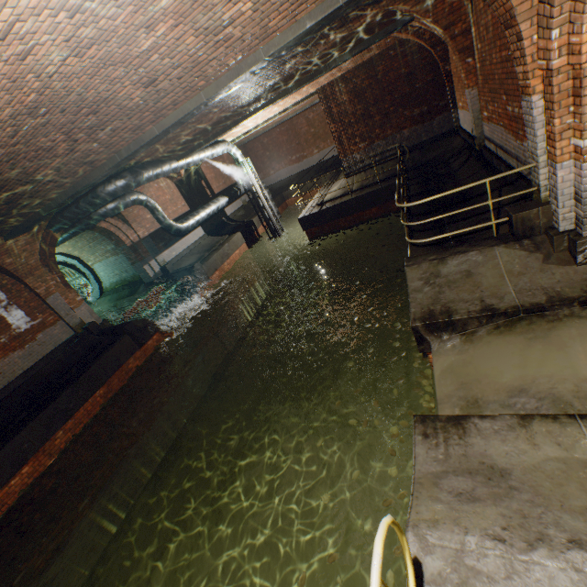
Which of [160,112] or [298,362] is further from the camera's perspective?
[298,362]

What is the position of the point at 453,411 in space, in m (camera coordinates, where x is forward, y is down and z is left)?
(3.68, 1.48, -2.01)

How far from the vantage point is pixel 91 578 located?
810 cm

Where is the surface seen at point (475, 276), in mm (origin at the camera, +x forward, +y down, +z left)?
(4840, -280, -3002)

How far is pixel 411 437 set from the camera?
809 centimetres

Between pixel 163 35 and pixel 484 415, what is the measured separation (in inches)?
220

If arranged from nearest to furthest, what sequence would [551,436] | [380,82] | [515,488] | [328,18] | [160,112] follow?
1. [515,488]
2. [551,436]
3. [328,18]
4. [160,112]
5. [380,82]

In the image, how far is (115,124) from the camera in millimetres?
4996

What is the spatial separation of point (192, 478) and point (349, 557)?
19.5ft

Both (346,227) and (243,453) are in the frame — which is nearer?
(243,453)

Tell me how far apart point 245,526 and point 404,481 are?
4812 millimetres

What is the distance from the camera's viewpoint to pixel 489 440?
2.88m

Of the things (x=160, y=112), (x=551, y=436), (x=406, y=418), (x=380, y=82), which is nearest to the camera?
(x=551, y=436)

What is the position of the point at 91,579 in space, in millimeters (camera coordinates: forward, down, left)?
(8094, 7879, 5577)

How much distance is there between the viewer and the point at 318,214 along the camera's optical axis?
13586 mm

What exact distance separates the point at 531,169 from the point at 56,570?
13.9 meters

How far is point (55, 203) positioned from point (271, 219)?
35.0ft

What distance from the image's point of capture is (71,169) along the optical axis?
19.9 ft

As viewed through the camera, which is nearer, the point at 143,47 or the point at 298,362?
the point at 143,47

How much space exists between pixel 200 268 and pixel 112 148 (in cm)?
861

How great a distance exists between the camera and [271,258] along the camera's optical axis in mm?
20391

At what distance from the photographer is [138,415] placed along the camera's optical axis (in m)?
10.3

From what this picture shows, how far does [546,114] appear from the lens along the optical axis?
3.87 m
